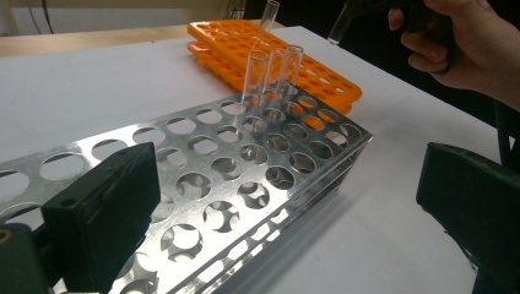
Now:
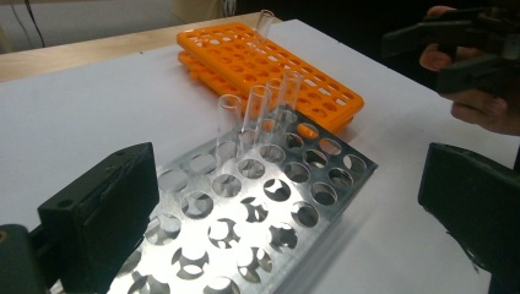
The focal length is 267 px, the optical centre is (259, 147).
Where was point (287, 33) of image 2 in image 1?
[291, 37]
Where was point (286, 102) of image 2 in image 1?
[287, 76]
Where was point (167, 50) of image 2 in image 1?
[177, 42]
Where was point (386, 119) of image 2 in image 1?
[384, 114]
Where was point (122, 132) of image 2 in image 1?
[131, 105]
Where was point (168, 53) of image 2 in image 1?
[178, 44]
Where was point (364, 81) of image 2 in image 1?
[363, 81]
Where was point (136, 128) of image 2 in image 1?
[145, 102]
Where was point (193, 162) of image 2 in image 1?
[199, 114]
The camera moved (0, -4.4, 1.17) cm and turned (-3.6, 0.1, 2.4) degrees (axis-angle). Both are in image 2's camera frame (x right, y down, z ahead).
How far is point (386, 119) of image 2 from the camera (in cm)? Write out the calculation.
In image 1: (384, 114)
Lens distortion: small
Without the rotation = (384, 114) rotated by (3.6, -0.1, -2.4) degrees = (383, 92)
Shift in y = 92 - 119 = -27 px
Pixels from centre = 92 - 147 = -55 px
Depth = (focal length × move down - pixels from centre × move ahead) / shift = (267 × (-4.4) - (-55) × 1.17) / (-27) = (-1174.8 - (-64.35)) / (-27) = -1110.45 / (-27) = 41.1 cm
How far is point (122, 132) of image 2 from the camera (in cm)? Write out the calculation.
In image 1: (131, 105)
Lens distortion: small
Without the rotation = (131, 105) rotated by (3.6, -0.1, -2.4) degrees = (127, 93)
Shift in y = 93 - 132 = -39 px
Pixels from centre = 93 - 147 = -54 px
Depth = (focal length × move down - pixels from centre × move ahead) / shift = (267 × (-4.4) - (-54) × 1.17) / (-39) = (-1174.8 - (-63.18)) / (-39) = -1111.62 / (-39) = 28.5 cm
